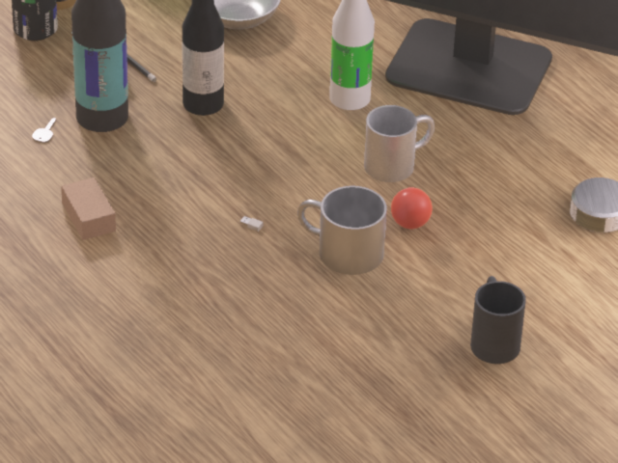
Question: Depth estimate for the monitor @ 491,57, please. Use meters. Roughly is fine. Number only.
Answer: 3.8

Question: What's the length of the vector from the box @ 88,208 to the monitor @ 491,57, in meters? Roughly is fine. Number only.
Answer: 0.7

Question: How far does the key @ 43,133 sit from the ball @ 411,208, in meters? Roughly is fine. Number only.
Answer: 0.6

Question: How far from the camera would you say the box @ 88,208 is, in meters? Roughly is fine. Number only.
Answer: 3.5

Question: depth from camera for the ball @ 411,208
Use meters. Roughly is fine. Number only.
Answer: 3.5

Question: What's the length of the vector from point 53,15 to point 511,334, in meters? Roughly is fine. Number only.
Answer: 0.9

